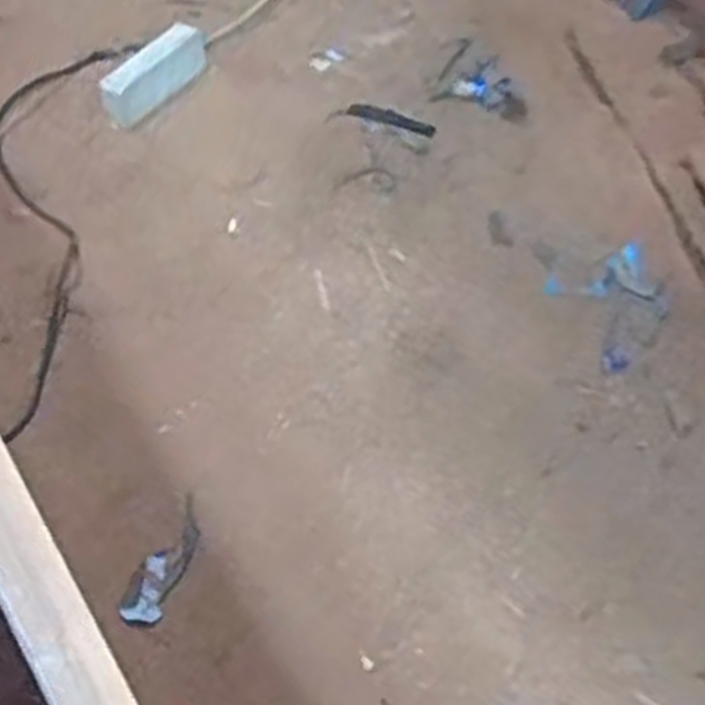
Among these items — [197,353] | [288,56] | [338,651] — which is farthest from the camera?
[288,56]

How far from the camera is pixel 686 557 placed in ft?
3.953

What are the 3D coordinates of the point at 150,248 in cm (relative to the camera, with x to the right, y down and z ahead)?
(-24.2, -12.3, 130.4)

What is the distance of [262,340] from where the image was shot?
1.242 m

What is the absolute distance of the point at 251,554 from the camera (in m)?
1.106

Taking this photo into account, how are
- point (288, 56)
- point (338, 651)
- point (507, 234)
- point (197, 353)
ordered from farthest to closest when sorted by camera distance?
point (288, 56), point (507, 234), point (197, 353), point (338, 651)

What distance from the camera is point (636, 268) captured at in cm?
134.9

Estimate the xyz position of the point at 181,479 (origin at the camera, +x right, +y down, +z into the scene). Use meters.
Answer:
(-0.180, 0.133, 1.133)

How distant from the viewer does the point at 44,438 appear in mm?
1139

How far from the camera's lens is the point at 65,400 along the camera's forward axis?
3.819ft

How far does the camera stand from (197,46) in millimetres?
1408

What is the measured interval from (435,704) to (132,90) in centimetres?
82.0

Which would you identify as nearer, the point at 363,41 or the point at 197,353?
the point at 197,353

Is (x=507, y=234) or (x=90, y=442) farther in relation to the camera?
(x=507, y=234)

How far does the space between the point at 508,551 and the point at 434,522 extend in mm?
85

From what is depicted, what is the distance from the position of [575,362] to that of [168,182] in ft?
1.767

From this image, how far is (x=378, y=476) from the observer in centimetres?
118.1

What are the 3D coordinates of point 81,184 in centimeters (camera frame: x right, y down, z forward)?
(-33.3, -20.6, 133.9)

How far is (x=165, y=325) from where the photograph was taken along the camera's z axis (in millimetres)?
1239

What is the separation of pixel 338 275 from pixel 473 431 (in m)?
0.243

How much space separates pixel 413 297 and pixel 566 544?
0.337 m

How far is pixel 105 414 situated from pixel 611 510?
564 mm

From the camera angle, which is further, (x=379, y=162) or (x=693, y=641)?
(x=379, y=162)
